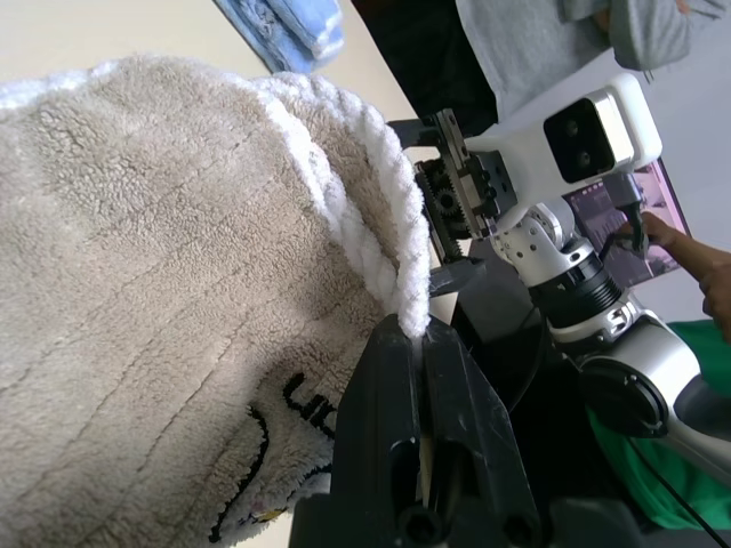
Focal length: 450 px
**Checking: how far is point (362, 289) from my camera right now?**
14.4 cm, roughly.

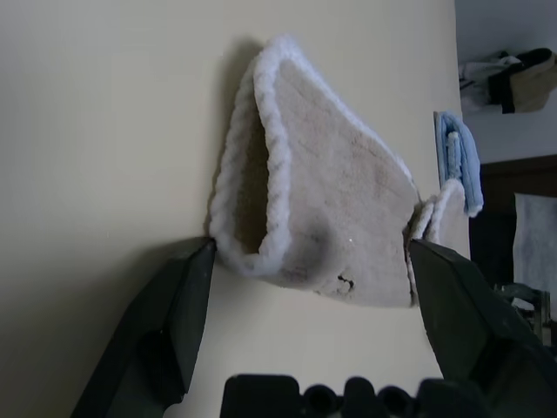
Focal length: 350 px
**Checking: how far is point (153, 388) from my camera right now?**
7.5 cm, roughly.

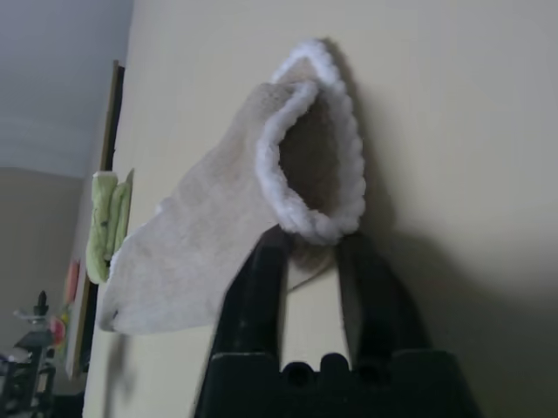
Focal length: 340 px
**Checking: how far is point (455, 334) from my camera right now?**
10.4 cm, roughly.

